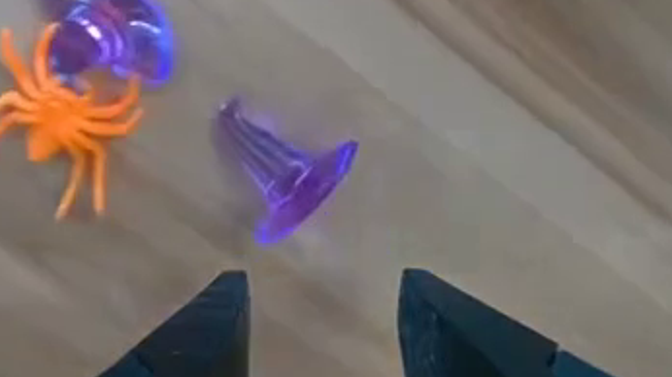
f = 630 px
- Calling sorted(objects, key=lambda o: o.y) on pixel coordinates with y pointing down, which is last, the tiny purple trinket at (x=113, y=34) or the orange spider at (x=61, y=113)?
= the orange spider
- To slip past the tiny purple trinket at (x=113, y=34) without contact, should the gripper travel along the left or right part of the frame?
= right
